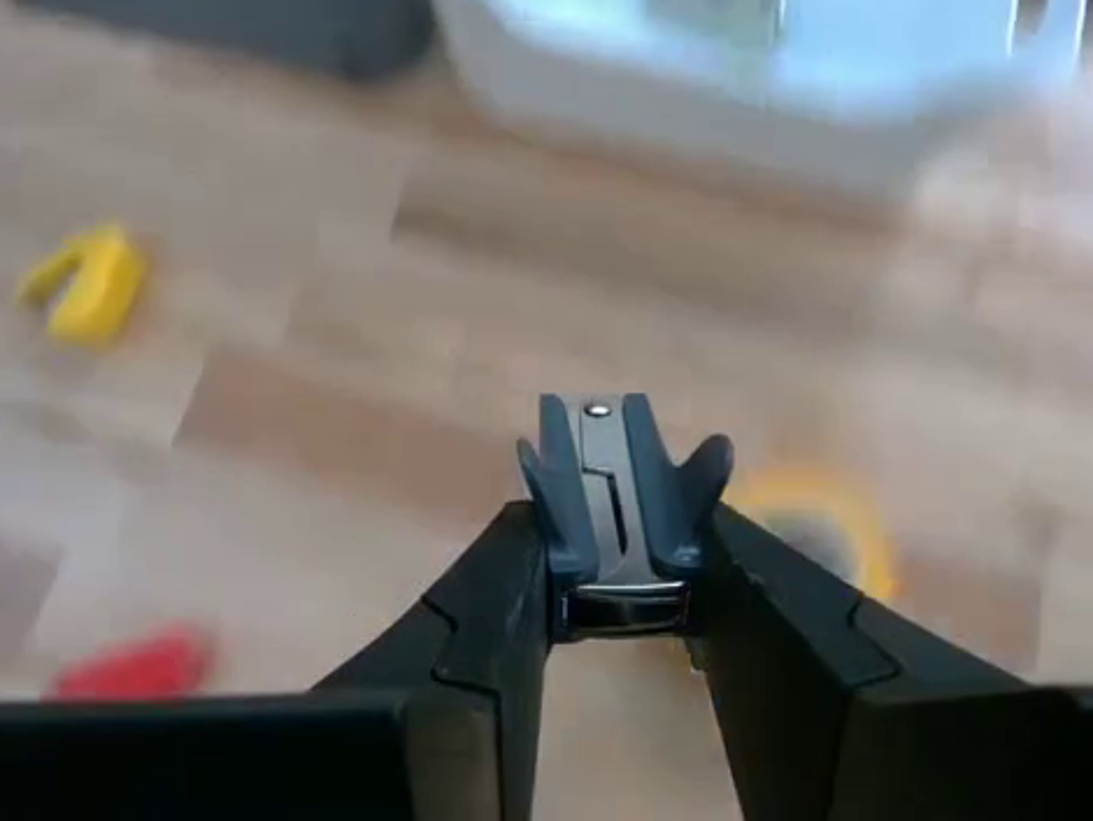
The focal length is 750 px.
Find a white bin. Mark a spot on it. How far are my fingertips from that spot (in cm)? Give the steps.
Where the fingertips would meet: at (633, 531), depth ≈ 10.9 cm
White bin: at (833, 103), depth ≈ 22.3 cm
Ahead = object depth - fingertip depth = 22.3 - 10.9 = 11.4 cm
Right of the fingertips ≈ 7.1 cm
Down from the fingertips ≈ -10.8 cm
Straight-line distance = √(ahead² + right² + down²) = √(11.4² + 7.1² + (-10.8)²) = 17.2 cm
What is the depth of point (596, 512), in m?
0.101
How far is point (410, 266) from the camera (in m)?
0.270
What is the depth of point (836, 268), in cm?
27.2
